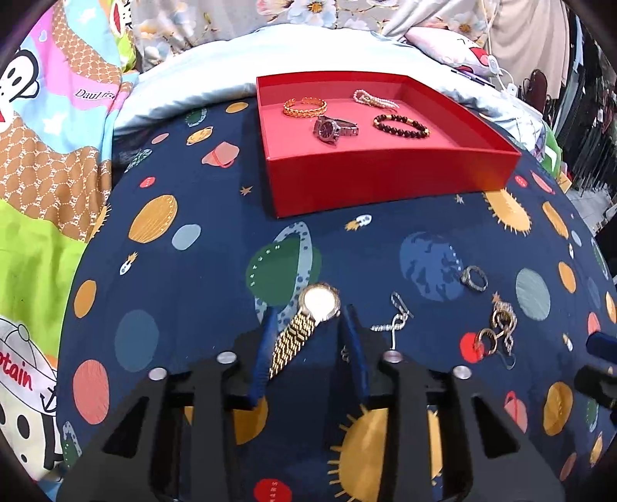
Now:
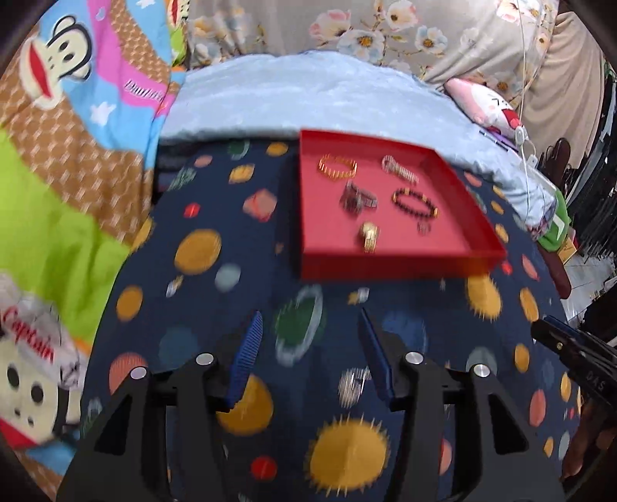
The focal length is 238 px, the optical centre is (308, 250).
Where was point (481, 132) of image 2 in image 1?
[453, 71]
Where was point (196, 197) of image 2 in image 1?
[152, 170]
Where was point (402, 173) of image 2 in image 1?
[378, 102]
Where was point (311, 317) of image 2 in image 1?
[298, 258]
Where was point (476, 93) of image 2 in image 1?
[439, 37]
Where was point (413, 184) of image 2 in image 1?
[394, 110]
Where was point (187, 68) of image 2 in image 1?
[140, 72]
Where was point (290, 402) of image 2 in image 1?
[291, 389]
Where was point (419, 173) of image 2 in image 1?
[398, 102]
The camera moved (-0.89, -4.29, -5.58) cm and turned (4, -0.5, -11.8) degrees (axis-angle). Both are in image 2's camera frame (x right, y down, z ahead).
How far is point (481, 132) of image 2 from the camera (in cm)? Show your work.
Match in image 1: (453, 71)
Lens distortion: too large to triangulate
Estimated depth ≈ 63.9 cm
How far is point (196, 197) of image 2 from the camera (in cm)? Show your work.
Match in image 1: (152, 170)
Lens distortion: too large to triangulate
Estimated depth ≈ 28.5 cm
